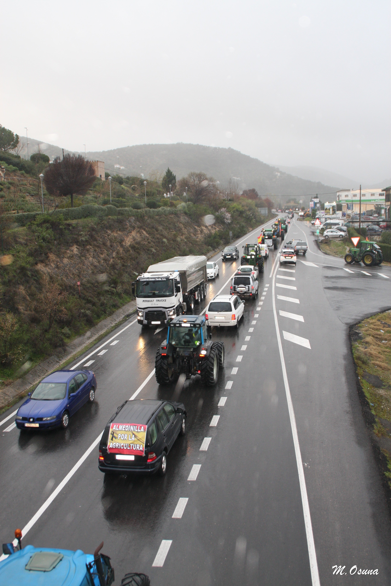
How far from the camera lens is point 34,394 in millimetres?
12953

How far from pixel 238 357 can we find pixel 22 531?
11.4m

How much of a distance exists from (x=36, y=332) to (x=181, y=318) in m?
8.55

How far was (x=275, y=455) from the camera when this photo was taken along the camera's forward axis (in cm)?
1027

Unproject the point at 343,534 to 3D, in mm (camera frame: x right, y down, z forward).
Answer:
(2845, 4643, 7504)

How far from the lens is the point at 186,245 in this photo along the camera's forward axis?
53750 mm

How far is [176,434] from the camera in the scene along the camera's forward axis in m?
10.6

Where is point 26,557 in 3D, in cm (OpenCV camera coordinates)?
(-210, 329, 486)

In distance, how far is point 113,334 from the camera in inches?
911

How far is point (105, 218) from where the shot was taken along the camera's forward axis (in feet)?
140

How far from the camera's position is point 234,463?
995 cm

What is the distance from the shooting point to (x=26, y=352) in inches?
714

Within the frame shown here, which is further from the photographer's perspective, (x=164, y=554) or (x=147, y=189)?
(x=147, y=189)

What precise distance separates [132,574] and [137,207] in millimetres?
51435

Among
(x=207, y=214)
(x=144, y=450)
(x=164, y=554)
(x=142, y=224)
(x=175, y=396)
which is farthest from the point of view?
(x=207, y=214)

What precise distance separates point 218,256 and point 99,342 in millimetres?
34088

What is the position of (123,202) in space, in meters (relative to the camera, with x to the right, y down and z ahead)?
(-10.03, -12.56, 54.19)

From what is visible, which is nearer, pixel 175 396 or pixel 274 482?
pixel 274 482

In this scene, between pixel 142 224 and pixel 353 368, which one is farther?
pixel 142 224

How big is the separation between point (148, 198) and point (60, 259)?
38.1 meters

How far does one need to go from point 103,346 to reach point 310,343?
10824mm

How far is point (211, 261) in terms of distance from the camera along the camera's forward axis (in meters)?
49.8

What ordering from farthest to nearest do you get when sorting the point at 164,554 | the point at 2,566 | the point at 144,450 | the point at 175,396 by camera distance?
the point at 175,396
the point at 144,450
the point at 164,554
the point at 2,566
